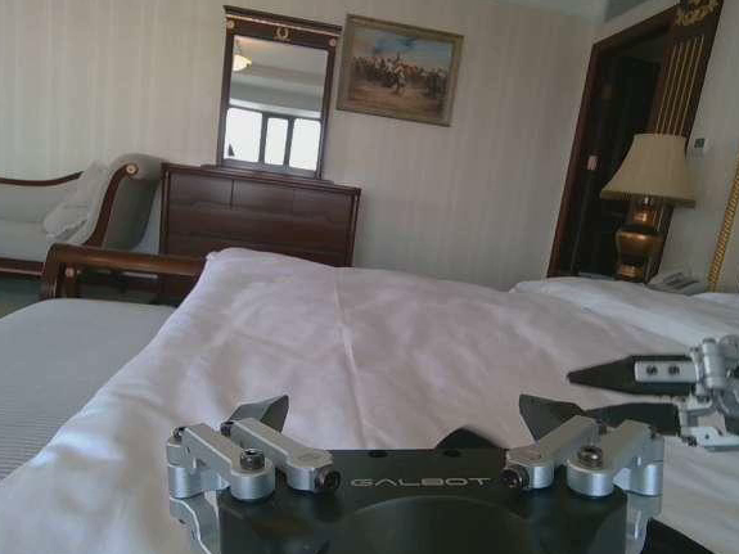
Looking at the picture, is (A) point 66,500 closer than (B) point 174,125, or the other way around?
(A) point 66,500

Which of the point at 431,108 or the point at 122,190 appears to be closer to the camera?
the point at 122,190

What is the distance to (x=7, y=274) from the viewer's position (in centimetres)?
262.4

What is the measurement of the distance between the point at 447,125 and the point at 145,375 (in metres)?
3.303

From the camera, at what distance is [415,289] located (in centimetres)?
134.5

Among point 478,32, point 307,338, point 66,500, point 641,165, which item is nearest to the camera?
point 66,500

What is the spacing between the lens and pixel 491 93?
141.11 inches

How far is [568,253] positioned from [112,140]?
3.254 meters

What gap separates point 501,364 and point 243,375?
0.418 metres

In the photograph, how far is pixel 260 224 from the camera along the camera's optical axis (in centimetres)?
305.2

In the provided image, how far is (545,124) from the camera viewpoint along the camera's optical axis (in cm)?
367.2

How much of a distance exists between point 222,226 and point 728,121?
105.19 inches

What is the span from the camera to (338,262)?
316.8cm

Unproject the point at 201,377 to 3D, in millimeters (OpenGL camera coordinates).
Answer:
(-204, -122, -615)

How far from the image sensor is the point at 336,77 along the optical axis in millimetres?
3414

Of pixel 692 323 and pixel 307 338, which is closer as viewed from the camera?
pixel 307 338

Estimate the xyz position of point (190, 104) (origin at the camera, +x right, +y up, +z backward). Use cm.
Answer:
(-116.3, 112.2, -333.4)

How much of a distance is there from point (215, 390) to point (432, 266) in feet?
10.611

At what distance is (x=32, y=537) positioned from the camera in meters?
0.323

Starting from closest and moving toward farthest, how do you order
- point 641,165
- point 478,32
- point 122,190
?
point 641,165, point 122,190, point 478,32

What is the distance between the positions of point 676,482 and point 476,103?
133.89 inches

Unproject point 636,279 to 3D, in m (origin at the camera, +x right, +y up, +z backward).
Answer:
(1.347, -0.013, -2.518)

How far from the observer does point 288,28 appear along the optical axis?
326.4cm
